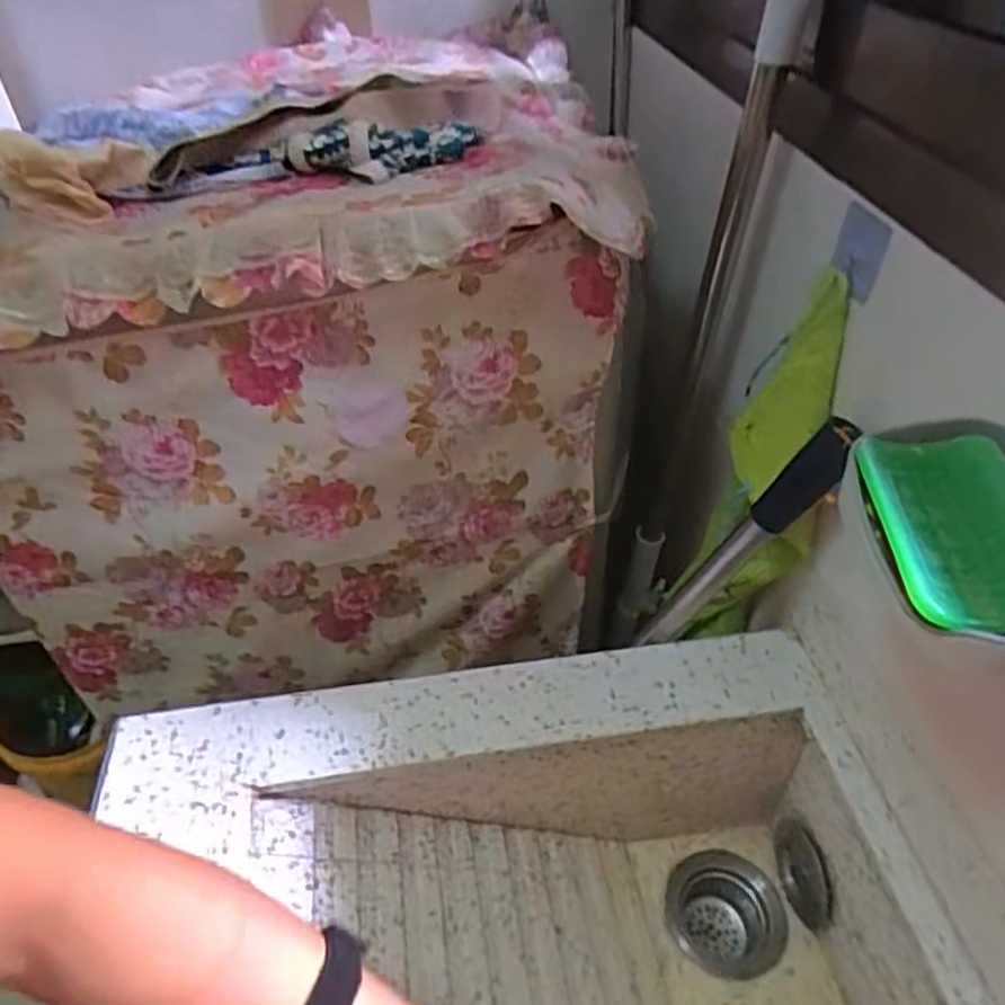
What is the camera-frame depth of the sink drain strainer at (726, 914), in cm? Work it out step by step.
Edge pixels: (726, 850), (726, 979)
Physical size across the view: about 12.1 cm
Size in pixels = 979 - 850 = 129 px
Focal length: about 750 px
Distance from the camera = focal length * physical size / size in pixels = 750 * 12.1 / 129 = 70.3 cm
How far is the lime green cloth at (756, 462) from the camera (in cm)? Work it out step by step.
Edge pixels: (844, 272), (711, 637)
Physical size across the view: about 33.8 cm
Size in pixels = sqrt((844 - 711)^2 + (637 - 272)^2) = 388 px
Distance from the camera = focal length * physical size / size in pixels = 750 * 33.8 / 388 = 65.3 cm
